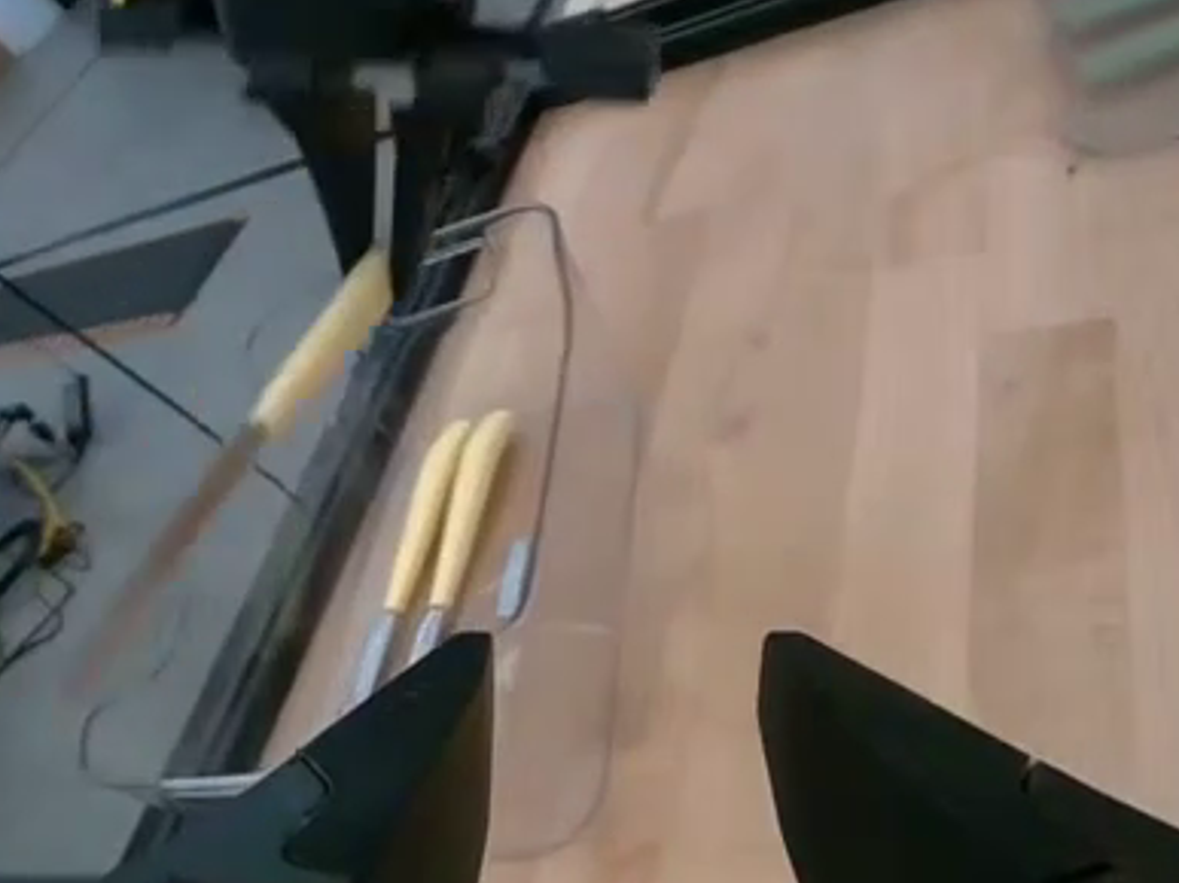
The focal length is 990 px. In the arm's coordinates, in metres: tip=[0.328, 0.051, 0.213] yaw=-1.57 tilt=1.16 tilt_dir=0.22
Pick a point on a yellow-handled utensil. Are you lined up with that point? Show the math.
Yellow-handled utensil: pixel (488, 443)
Going straight down, the gripper lands: below the image
Gap right in the image ≈ -0.146 m
Gap up in the image ≈ 0.305 m
Image right, in the arm's axes = (cos(yaw), sin(yaw)) = (cos(-1.57), sin(-1.57)) = (0.001, -1.000)
Image up, in the arm's axes = (-sin(yaw), cos(yaw)) = (1.000, 0.001)
Move = gap right × image right + gap up × image up = -0.146 × (0.001, -1.000) + 0.305 × (1.000, 0.001) = (0.305, 0.146) m
Goal = tip + move = (0.328, 0.051) + (0.305, 0.146) = (0.633, 0.197) m
Length of the move = √(0.305² + 0.146²) = 0.338 m
Lined up (within 0.02 m)? 0.338 ≥ 0.02, so no
